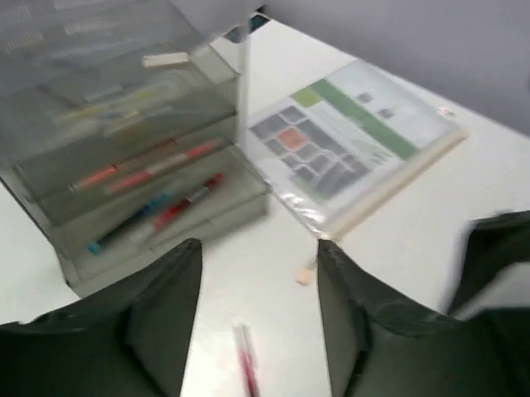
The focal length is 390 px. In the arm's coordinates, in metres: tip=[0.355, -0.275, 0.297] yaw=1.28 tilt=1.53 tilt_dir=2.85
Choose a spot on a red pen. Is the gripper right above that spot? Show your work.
Red pen: at (250, 378)
Where the gripper would land: (243, 395)
Error right in the image ≈ 0.006 m
Error up in the image ≈ 0.015 m
Image right, in the arm's axes = (cos(yaw), sin(yaw)) = (cos(1.28), sin(1.28)) = (0.287, 0.958)
Image up, in the arm's axes = (-sin(yaw), cos(yaw)) = (-0.958, 0.287)
Move = error right · image right + error up · image up = 0.006 · (0.287, 0.958) + 0.015 · (-0.958, 0.287) = (-0.013, 0.010) m
New position = tip + move = (0.355, -0.275) + (-0.013, 0.010) = (0.342, -0.265) m
Distance to move = √((-0.013)² + 0.010²) = 0.016 m
Lined up (within 0.02 m)? 0.016 < 0.02, so yes
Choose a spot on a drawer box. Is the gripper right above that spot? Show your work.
Drawer box: at (112, 141)
Where the gripper would land: (243, 395)
Error right in the image ≈ -0.142 m
Error up in the image ≈ 0.198 m
Image right, in the arm's axes = (cos(yaw), sin(yaw)) = (cos(1.28), sin(1.28)) = (0.287, 0.958)
Image up, in the arm's axes = (-sin(yaw), cos(yaw)) = (-0.958, 0.287)
Move = error right · image right + error up · image up = -0.142 · (0.287, 0.958) + 0.198 · (-0.958, 0.287) = (-0.230, -0.079) m
New position = tip + move = (0.355, -0.275) + (-0.230, -0.079) = (0.125, -0.354) m
Distance to move = √((-0.230)² + (-0.079)²) = 0.243 m
Lined up (within 0.02 m)? 0.243 ≥ 0.02, so no
